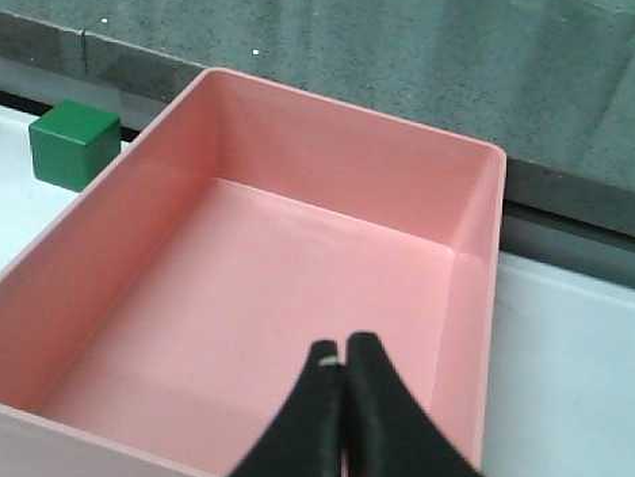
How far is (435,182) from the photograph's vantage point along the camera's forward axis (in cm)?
52.1

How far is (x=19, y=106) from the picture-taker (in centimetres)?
60.4

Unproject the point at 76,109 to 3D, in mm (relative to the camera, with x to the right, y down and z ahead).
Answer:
(-190, -102, 531)

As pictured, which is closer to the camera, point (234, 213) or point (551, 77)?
point (234, 213)

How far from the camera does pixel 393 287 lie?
1.655ft

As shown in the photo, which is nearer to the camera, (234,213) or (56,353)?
(56,353)

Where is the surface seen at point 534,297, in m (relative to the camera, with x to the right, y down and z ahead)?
(0.172, 0.047, 0.528)

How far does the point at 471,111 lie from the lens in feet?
1.815

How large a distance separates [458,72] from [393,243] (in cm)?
18.3

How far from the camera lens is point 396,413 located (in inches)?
3.42

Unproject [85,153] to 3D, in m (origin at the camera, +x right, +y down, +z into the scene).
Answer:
(-0.174, -0.064, 0.508)

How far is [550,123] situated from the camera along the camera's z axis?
560 millimetres

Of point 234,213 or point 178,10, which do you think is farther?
point 178,10

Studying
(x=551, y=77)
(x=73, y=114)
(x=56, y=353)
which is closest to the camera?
(x=56, y=353)

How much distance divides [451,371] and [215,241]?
0.206 meters

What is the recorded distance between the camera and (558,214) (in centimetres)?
53.8

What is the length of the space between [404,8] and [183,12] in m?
0.242

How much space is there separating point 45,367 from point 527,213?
1.220ft

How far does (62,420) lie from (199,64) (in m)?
0.286

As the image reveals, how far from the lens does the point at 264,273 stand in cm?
49.3

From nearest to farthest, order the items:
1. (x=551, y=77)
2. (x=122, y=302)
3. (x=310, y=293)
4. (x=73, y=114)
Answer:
(x=122, y=302), (x=310, y=293), (x=73, y=114), (x=551, y=77)

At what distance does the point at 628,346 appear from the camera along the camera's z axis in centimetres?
50.5

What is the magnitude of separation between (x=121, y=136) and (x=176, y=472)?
15.39 inches
